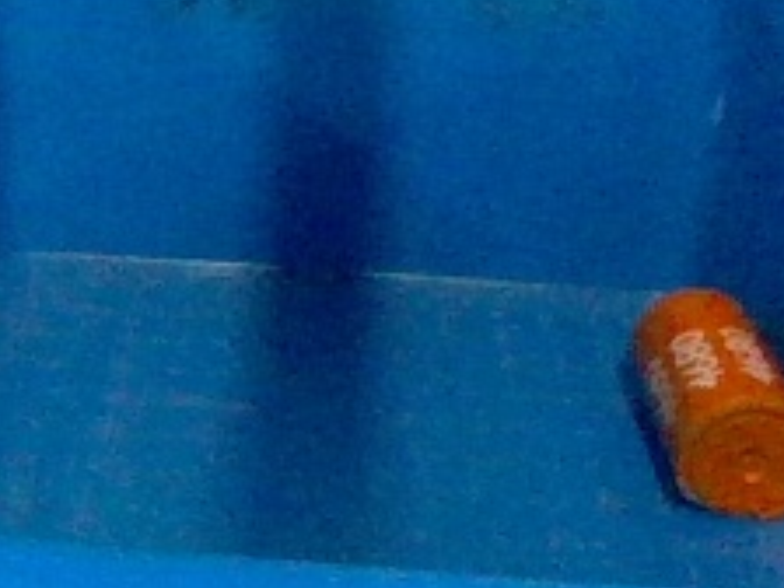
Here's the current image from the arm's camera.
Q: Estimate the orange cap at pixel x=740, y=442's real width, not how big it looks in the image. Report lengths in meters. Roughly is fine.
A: Best guess: 0.04 meters.
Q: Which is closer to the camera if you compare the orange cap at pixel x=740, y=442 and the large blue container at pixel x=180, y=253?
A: Should be the orange cap.
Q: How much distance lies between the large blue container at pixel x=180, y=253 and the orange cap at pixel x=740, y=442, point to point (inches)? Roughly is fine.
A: About 10 inches apart.
